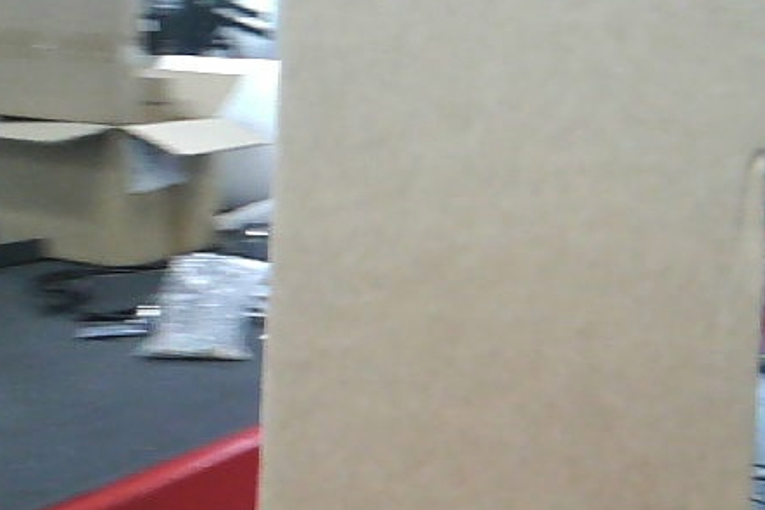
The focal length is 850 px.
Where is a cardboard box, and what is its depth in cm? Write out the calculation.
Pixel: (508, 372)
Endpoints: (265, 377), (755, 403)
Apparent span = sqrt((755 - 265)^2 + (403 - 377)^2) = 491 px
Real span ≈ 4.7 cm
Depth = focal length * real span / apparent span = 850 * 4.7 / 491 = 8.1 cm
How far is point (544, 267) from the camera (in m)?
0.080
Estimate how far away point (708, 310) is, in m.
0.081
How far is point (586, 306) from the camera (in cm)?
8.0
